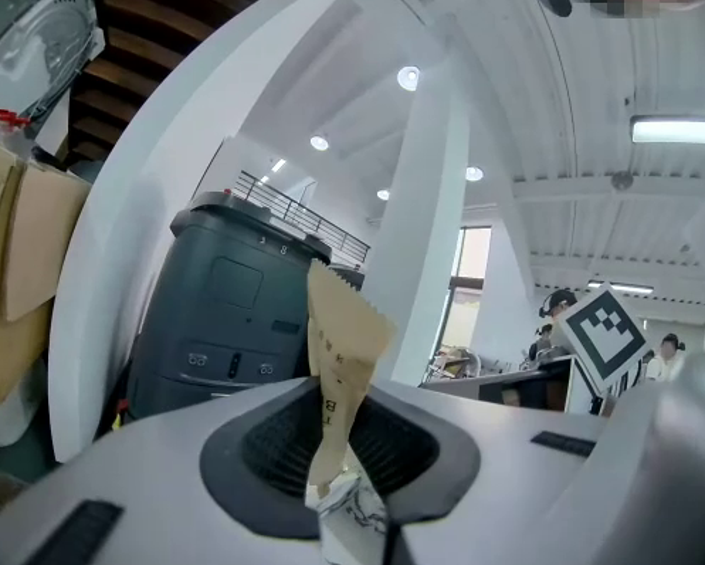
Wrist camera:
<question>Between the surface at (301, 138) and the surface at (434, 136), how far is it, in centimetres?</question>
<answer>536.1</answer>
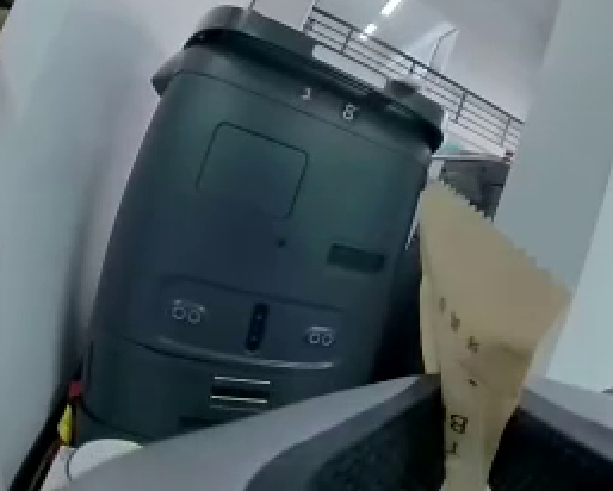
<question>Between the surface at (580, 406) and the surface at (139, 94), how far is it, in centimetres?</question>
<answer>102.5</answer>
